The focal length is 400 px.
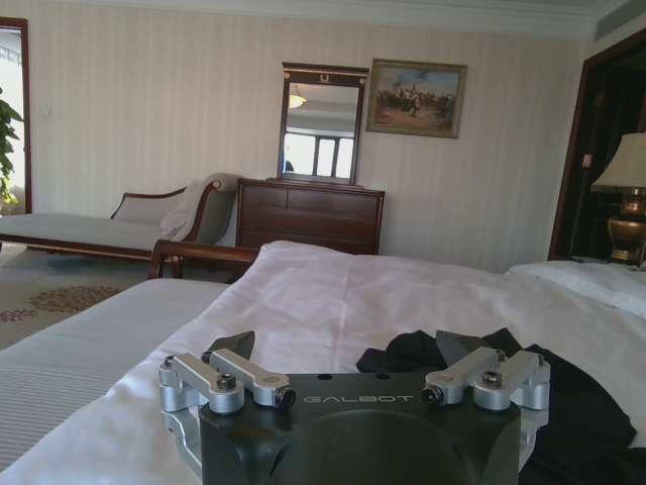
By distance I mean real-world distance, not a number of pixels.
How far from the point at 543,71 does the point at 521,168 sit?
80.2 cm

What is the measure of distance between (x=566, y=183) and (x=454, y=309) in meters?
2.95

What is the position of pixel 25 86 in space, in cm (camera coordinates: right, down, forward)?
(-264.4, -142.1, 349.5)

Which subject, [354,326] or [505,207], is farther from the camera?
[505,207]

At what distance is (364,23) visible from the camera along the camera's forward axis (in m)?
3.29

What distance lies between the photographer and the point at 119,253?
294.4cm

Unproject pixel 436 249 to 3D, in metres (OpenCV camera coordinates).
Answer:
(0.994, 0.017, 3.543)

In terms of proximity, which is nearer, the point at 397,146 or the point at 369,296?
the point at 369,296

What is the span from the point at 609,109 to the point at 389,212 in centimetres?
188.0

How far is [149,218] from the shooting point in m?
3.45

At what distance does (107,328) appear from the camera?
1067 mm

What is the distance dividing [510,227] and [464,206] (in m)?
0.44

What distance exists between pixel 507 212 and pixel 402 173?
3.211ft

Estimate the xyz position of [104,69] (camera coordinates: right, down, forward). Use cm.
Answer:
(-192.0, -155.0, 344.4)

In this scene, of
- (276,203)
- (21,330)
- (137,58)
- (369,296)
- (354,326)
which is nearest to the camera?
(354,326)

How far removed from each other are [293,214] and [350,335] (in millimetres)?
2430

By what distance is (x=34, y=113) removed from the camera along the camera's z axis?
3.53 m

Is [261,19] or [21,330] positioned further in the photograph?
[261,19]

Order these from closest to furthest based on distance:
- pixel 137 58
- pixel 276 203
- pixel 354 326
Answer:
pixel 354 326 < pixel 276 203 < pixel 137 58

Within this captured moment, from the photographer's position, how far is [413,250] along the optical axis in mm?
3557

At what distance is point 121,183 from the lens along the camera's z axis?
3590 millimetres

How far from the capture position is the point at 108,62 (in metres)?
3.43

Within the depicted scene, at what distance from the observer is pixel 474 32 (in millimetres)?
3260
